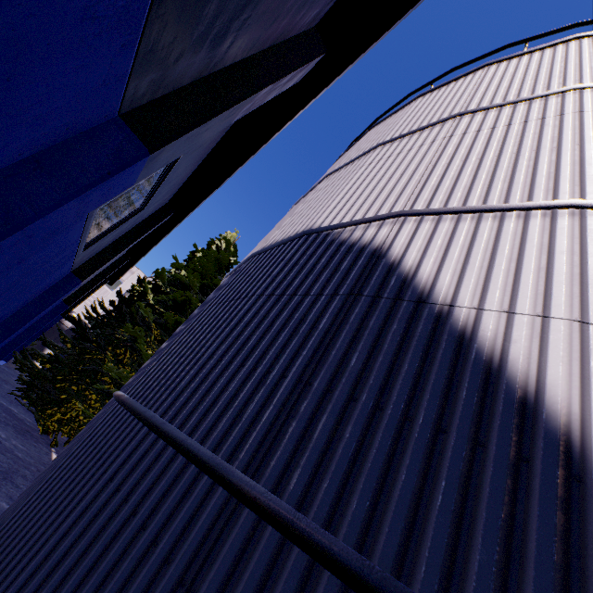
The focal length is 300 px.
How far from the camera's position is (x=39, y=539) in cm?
243

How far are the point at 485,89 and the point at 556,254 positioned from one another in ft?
16.8

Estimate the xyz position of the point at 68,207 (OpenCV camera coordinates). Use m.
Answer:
(-2.49, -0.98, 3.24)

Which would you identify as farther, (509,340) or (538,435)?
(509,340)

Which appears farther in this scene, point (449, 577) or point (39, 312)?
point (39, 312)

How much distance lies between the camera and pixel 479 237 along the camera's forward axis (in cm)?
269

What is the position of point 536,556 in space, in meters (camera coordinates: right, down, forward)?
(0.98, 1.06, 1.21)

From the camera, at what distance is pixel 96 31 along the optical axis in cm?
220

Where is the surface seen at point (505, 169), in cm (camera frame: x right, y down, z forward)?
(236, -144, 336)

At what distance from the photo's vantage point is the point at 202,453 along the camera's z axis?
2.17 m

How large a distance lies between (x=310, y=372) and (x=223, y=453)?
844 mm

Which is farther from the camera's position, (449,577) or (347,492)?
(347,492)

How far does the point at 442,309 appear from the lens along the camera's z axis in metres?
2.27

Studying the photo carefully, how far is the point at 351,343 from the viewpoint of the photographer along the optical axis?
235cm

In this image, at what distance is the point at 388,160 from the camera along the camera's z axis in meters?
5.12

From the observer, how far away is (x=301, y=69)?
6.01 meters

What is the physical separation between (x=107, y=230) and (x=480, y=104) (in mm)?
10505

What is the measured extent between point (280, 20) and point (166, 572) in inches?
255

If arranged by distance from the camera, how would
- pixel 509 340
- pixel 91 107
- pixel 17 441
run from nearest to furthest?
1. pixel 509 340
2. pixel 91 107
3. pixel 17 441

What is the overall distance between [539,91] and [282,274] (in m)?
4.95

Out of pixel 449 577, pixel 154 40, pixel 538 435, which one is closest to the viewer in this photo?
pixel 449 577

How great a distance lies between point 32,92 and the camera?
2264mm

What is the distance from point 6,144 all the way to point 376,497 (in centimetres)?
388
